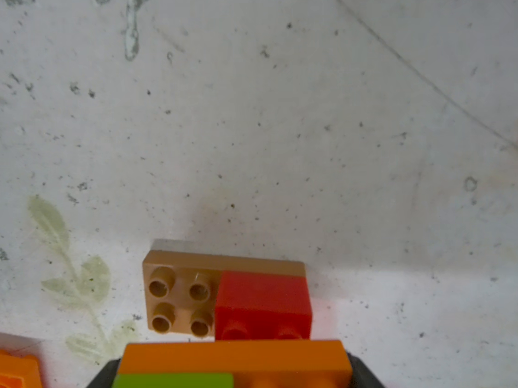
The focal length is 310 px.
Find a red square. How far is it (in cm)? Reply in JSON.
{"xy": [263, 304], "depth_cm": 10.1}
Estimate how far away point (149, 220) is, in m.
0.125
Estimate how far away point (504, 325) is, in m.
0.123
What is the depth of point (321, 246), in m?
0.121
